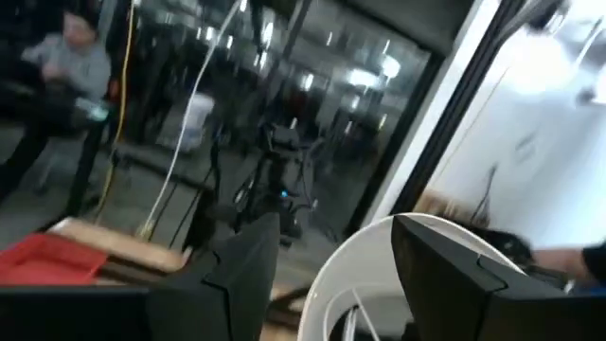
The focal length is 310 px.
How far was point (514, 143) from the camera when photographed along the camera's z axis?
11.293 ft

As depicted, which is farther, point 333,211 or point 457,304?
point 333,211

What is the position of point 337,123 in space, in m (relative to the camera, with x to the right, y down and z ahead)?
(0.372, -0.588, 3.609)

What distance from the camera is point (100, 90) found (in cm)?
237.5

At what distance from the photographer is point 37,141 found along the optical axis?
6.713 ft

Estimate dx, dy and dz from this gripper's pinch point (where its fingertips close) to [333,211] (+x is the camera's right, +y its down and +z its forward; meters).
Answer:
(0.342, 0.462, 3.771)

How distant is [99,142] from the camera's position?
213.8 cm

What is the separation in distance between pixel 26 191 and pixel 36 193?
5.9 cm

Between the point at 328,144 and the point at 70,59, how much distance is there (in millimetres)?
2522

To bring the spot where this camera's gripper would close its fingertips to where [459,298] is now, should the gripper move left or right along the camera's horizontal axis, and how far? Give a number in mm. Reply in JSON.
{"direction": "right", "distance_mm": 24}

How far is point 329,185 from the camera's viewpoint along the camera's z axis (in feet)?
12.36

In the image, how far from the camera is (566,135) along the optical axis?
11.245 ft

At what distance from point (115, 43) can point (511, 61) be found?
387.4cm

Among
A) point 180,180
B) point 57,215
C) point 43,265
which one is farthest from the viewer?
point 57,215

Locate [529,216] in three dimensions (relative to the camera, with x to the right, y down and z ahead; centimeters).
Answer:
(269.1, 51.4, 364.7)

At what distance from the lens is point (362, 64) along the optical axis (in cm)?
341.7

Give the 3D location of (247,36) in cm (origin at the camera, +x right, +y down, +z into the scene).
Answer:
(-59.2, -139.3, 310.0)

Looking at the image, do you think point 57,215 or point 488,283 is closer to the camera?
point 488,283

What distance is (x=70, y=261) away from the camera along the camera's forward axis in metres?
0.65

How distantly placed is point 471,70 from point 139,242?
37.03 inches

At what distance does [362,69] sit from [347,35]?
39.4 centimetres

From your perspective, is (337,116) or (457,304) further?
(337,116)

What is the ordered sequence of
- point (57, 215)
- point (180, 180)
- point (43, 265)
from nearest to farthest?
point (43, 265) → point (180, 180) → point (57, 215)

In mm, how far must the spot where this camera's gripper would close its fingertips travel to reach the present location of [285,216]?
476

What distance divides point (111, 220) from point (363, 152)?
266.3 centimetres

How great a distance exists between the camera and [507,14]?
64.9 centimetres

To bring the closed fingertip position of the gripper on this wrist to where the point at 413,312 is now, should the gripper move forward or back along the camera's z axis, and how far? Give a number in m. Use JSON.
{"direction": "back", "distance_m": 0.020}
